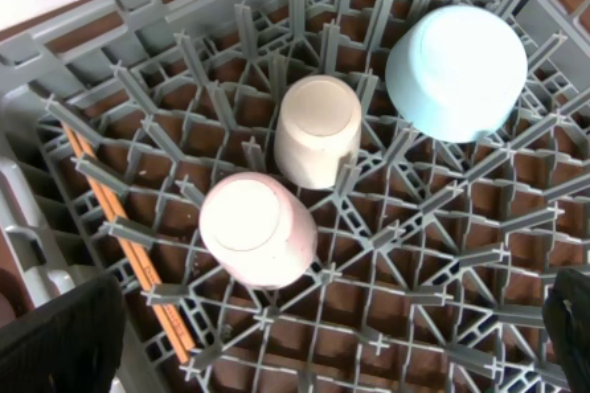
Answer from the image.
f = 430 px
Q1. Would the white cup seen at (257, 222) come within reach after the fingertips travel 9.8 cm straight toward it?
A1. No

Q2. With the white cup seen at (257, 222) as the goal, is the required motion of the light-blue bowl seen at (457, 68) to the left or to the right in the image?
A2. Left

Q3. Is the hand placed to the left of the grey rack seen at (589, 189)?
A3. Yes

